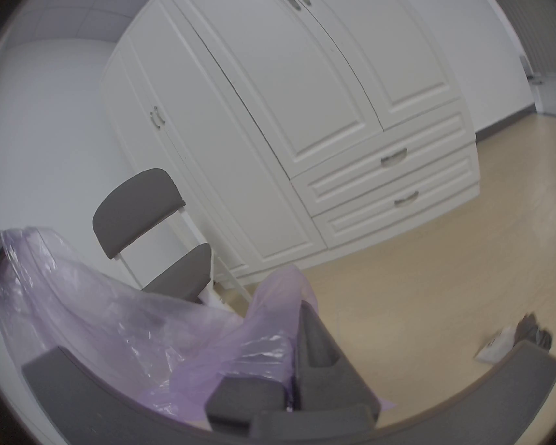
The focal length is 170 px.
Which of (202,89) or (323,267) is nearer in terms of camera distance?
(202,89)

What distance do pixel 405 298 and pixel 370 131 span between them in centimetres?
57.6

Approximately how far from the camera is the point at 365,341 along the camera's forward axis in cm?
39.8

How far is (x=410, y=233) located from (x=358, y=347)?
1.701 feet

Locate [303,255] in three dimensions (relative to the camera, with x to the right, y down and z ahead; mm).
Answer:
(127, 161, 822)

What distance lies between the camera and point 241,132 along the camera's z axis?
60.5 cm

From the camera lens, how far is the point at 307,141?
1.871 feet

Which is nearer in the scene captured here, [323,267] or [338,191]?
[338,191]

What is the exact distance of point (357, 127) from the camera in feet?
1.651

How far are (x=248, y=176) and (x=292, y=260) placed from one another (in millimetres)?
466

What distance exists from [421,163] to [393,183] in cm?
13.7

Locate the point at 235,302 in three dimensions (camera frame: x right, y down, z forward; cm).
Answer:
(-25.3, 47.4, 94.1)

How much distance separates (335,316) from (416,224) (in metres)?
0.531

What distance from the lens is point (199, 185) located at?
0.767 metres

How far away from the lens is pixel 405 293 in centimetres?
43.8

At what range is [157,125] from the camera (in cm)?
65.7

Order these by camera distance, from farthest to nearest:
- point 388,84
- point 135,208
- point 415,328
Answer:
point 135,208 → point 388,84 → point 415,328

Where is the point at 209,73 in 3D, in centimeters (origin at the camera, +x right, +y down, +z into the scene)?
(-28.4, -59.0, 50.7)

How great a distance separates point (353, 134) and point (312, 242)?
48.9 centimetres

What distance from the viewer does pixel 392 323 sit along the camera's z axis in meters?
0.391

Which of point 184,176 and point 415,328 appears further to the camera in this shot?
point 184,176

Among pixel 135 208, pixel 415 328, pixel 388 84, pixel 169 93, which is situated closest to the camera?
pixel 415 328

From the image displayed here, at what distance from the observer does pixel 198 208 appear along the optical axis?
2.731ft
